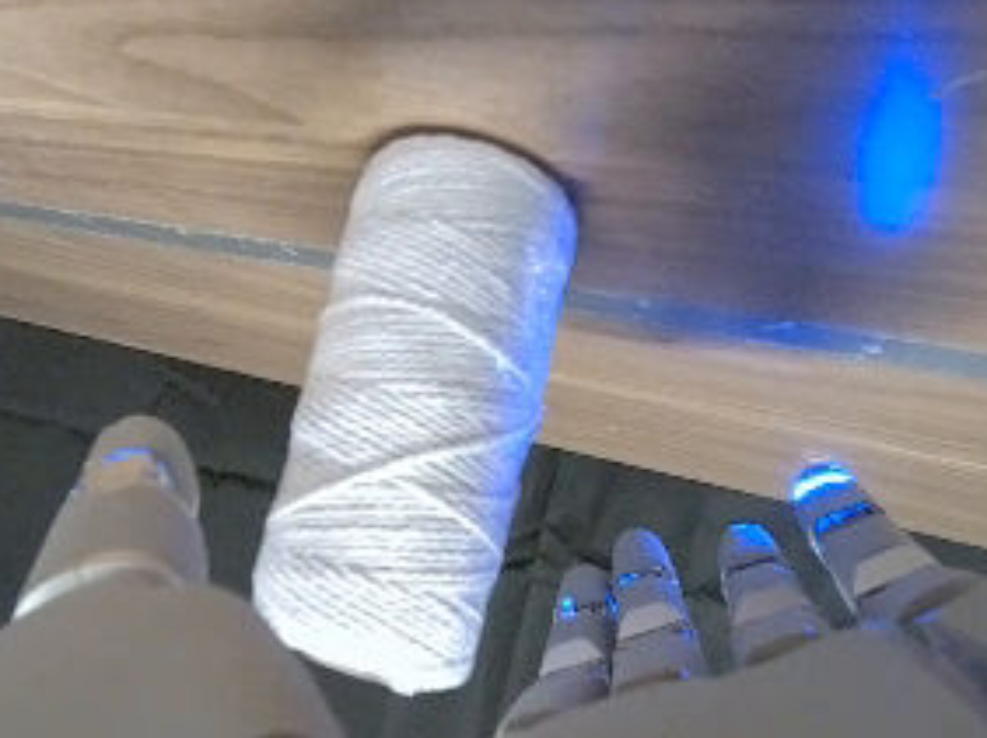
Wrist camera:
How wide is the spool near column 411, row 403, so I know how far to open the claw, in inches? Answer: Probably around 1.8 in.
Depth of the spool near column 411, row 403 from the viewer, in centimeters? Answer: I'd estimate 14.4 cm.
